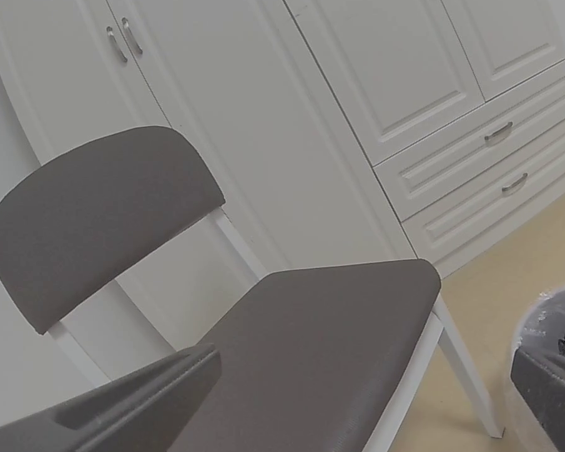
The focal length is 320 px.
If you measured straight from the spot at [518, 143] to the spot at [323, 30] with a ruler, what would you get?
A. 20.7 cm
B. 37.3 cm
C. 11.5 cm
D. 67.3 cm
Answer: D
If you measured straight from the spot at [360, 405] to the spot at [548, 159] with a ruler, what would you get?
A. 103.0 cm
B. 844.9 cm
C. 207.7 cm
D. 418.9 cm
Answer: A
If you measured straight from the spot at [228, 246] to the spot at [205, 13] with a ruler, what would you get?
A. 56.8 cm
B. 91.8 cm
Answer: A
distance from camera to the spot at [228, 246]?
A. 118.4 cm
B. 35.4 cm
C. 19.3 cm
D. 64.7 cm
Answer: D
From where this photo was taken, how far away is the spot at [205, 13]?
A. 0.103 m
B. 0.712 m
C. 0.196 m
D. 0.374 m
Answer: B
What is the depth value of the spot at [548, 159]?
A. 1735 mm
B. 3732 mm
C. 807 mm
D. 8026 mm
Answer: C
